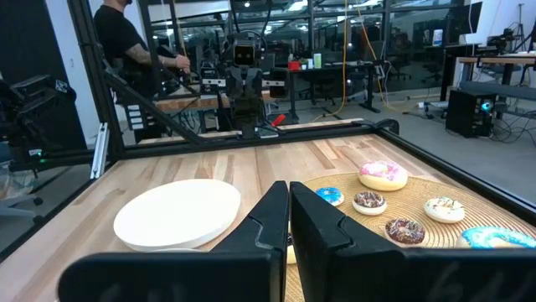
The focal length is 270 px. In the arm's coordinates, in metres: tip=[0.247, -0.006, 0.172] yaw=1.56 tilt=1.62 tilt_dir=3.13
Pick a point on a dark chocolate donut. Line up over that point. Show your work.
Dark chocolate donut: at (404, 230)
Spot straight below the gripper: below the image
Error right in the image ≈ 0.146 m
Error up in the image ≈ 0.200 m
Image right, in the arm's axes = (cos(yaw), sin(yaw)) = (cos(1.56), sin(1.56)) = (0.011, 1.000)
Image up, in the arm's axes = (-sin(yaw), cos(yaw)) = (-1.000, 0.011)
Move = error right · image right + error up · image up = 0.146 · (0.011, 1.000) + 0.200 · (-1.000, 0.011) = (-0.198, 0.148) m
Target = tip + move = (0.247, -0.006) + (-0.198, 0.148) = (0.049, 0.142) m
Length of the move = √((-0.198)² + 0.148²) = 0.247 m
Lined up before moving (within 0.02 m)? 0.247 ≥ 0.02, so no
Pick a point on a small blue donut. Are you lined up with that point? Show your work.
Small blue donut: at (330, 193)
Spot straight below the gripper: below the image
Error right in the image ≈ 0.076 m
Error up in the image ≈ 0.316 m
Image right, in the arm's axes = (cos(yaw), sin(yaw)) = (cos(1.56), sin(1.56)) = (0.011, 1.000)
Image up, in the arm's axes = (-sin(yaw), cos(yaw)) = (-1.000, 0.011)
Move = error right · image right + error up · image up = 0.076 · (0.011, 1.000) + 0.316 · (-1.000, 0.011) = (-0.315, 0.079) m
Target = tip + move = (0.247, -0.006) + (-0.315, 0.079) = (-0.068, 0.073) m
Length of the move = √((-0.315)² + 0.079²) = 0.325 m
Lined up (within 0.02 m)? 0.325 ≥ 0.02, so no
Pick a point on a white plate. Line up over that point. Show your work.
White plate: at (177, 216)
Spot straight below the gripper: below the image
Error right in the image ≈ -0.177 m
Error up in the image ≈ 0.292 m
Image right, in the arm's axes = (cos(yaw), sin(yaw)) = (cos(1.56), sin(1.56)) = (0.011, 1.000)
Image up, in the arm's axes = (-sin(yaw), cos(yaw)) = (-1.000, 0.011)
Move = error right · image right + error up · image up = -0.177 · (0.011, 1.000) + 0.292 · (-1.000, 0.011) = (-0.294, -0.174) m
Target = tip + move = (0.247, -0.006) + (-0.294, -0.174) = (-0.047, -0.180) m
Length of the move = √((-0.294)² + (-0.174)²) = 0.342 m
Lined up before moving (within 0.02 m)? 0.342 ≥ 0.02, so no
